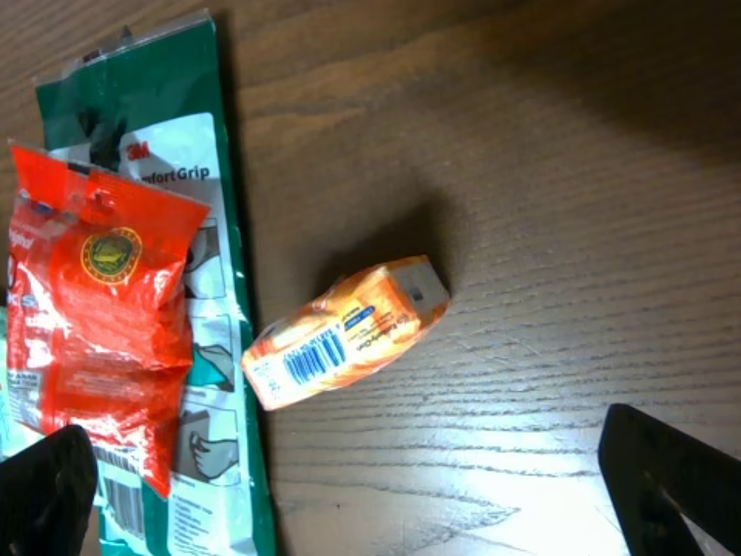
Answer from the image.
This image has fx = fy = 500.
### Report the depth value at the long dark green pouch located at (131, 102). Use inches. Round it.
Around 10 inches.

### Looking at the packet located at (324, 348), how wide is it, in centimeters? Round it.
Around 3 centimeters.

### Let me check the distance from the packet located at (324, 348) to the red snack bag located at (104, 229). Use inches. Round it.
Around 5 inches.

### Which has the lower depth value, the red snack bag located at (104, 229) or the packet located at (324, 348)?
The packet.

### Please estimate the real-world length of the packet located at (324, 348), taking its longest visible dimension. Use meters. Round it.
Around 0.08 meters.

